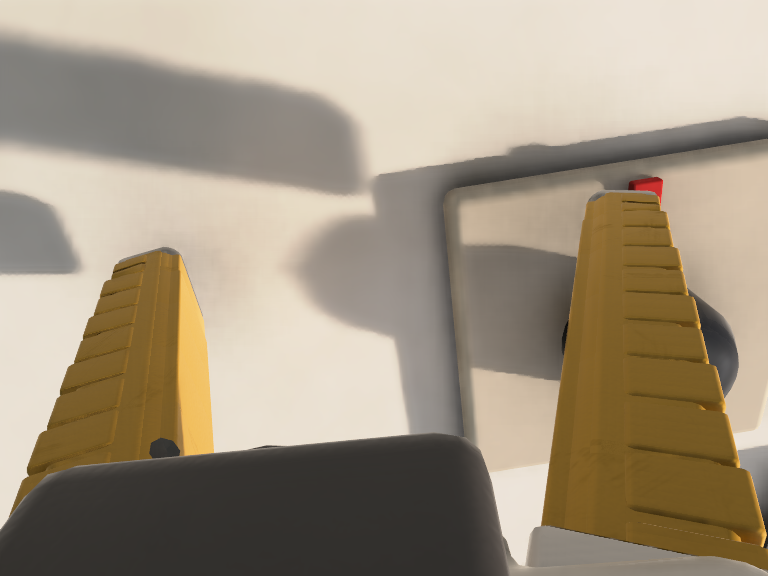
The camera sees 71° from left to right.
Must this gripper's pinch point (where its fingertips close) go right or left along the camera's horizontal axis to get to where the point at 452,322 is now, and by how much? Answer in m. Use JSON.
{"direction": "right", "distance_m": 0.027}

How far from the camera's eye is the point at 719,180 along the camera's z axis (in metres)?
0.178

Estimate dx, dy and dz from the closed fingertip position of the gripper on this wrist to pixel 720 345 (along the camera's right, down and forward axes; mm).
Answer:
(107, 27, 1)

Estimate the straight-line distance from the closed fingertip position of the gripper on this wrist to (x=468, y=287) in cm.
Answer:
3.7

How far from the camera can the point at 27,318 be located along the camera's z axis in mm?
195

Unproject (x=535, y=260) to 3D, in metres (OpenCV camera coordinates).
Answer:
(0.053, -0.010, 0.186)

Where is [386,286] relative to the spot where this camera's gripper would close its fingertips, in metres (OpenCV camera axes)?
(0.001, 0.008, 0.031)

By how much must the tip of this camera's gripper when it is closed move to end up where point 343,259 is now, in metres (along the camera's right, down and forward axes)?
(-0.014, -0.002, 0.025)

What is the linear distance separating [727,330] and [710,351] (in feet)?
0.036

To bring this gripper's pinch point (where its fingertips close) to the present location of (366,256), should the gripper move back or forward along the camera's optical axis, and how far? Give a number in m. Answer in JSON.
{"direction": "forward", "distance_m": 0.025}

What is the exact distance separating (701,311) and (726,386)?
0.094ft

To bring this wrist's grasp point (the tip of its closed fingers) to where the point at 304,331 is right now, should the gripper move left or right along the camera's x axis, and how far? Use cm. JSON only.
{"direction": "left", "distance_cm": 3.0}

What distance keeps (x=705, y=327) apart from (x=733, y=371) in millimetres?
22

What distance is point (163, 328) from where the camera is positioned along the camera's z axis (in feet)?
0.402

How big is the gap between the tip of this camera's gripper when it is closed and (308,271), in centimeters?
3.8

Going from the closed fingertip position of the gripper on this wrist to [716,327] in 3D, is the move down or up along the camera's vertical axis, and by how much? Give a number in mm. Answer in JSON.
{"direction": "down", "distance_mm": 21}

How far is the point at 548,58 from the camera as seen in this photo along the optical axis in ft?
0.549

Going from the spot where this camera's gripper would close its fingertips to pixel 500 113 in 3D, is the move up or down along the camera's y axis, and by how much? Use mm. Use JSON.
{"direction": "up", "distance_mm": 48}

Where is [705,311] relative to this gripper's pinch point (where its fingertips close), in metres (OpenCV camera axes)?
(0.103, 0.016, 0.003)

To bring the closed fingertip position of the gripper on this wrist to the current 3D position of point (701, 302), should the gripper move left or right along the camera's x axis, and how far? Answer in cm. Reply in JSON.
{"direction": "right", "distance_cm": 10.5}
